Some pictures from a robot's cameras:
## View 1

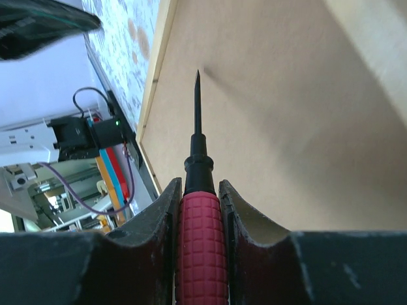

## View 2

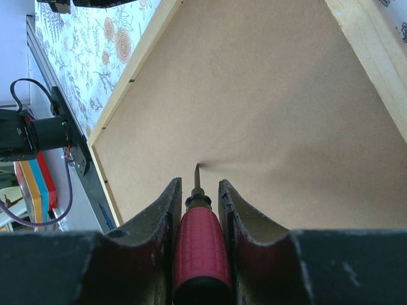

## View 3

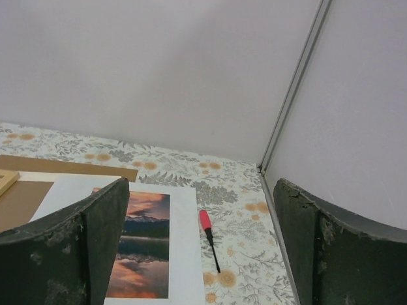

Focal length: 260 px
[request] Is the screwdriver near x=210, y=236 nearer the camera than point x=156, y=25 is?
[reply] yes
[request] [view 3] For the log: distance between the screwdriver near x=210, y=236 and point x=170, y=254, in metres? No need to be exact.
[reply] 0.10
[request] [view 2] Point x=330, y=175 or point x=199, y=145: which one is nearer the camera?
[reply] point x=330, y=175
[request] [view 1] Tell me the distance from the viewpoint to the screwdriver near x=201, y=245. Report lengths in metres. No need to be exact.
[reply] 0.10
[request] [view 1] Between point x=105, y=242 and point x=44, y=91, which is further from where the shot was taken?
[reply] point x=44, y=91
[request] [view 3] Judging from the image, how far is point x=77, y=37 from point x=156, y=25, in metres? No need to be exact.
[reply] 0.23
